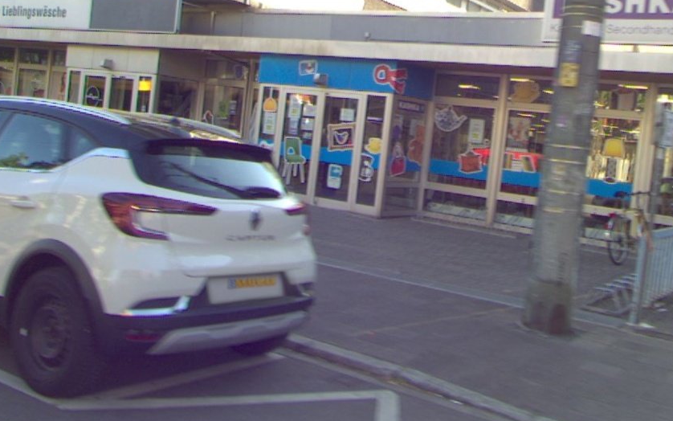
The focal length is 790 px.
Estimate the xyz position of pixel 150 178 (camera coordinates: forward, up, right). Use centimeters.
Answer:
(450, 18, -103)

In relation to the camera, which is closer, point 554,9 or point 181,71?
point 554,9

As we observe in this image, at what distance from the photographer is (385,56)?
13920mm

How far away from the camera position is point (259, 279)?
4779 mm

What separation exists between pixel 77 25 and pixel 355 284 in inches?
522

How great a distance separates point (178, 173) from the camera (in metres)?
4.66

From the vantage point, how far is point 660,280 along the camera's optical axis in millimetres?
8269

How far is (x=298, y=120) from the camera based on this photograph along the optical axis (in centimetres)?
1544

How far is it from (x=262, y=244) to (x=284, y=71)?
11069 millimetres

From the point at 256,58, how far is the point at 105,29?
4.43 meters

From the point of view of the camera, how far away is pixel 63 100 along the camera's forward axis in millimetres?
21919

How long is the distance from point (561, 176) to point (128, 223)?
4.17 m

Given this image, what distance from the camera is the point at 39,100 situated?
76.2 feet

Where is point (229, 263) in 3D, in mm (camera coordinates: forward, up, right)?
(4632, -292, -608)

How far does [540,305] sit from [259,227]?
3374mm

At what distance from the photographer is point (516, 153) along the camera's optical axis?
14134 mm

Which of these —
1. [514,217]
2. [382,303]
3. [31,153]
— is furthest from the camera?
[514,217]

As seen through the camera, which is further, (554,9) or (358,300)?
(554,9)

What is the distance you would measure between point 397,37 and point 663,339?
9.50m

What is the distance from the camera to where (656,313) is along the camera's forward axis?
8670mm

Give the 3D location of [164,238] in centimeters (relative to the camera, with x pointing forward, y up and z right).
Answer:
(436, -14, -92)

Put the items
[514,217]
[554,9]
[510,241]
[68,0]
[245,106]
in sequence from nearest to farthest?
[554,9]
[510,241]
[514,217]
[245,106]
[68,0]

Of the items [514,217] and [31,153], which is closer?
[31,153]
